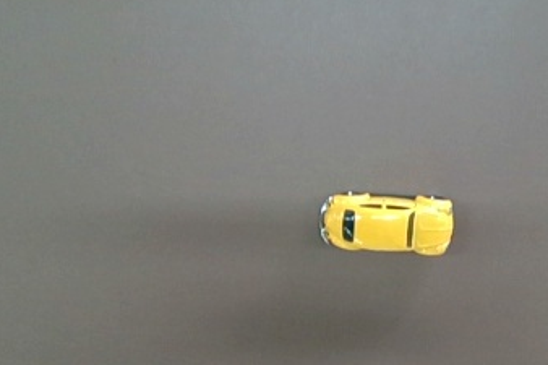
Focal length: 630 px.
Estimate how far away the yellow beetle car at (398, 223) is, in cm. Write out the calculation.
True span ≈ 10.9 cm
Endpoints: (319, 218), (452, 227)
Apparent span = √((452 - 319)² + (227 - 218)²) = 133 px
Depth = focal length × true span / apparent span = 630 × 10.9 / 133 = 51.6 cm
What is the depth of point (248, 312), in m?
0.556
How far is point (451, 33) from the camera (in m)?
0.500
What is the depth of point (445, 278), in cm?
54.6
